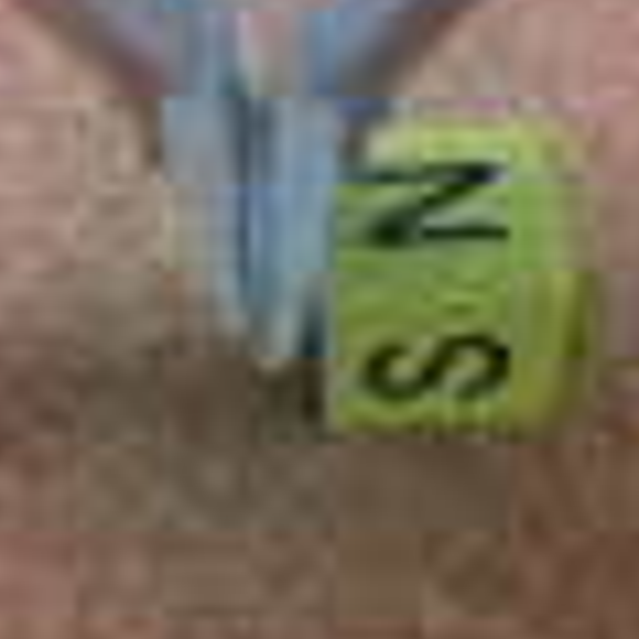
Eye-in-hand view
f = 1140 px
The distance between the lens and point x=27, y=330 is 20.0 centimetres.
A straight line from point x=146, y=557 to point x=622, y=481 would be 7.3 centimetres long.
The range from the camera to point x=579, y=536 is 17.0 centimetres.
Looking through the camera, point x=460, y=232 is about 16.6 centimetres away.
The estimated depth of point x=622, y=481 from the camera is 17.5 centimetres.
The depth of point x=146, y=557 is 17.1 centimetres.
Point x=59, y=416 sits 18.8 centimetres from the camera.
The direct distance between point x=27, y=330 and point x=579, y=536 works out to 9.9 centimetres.
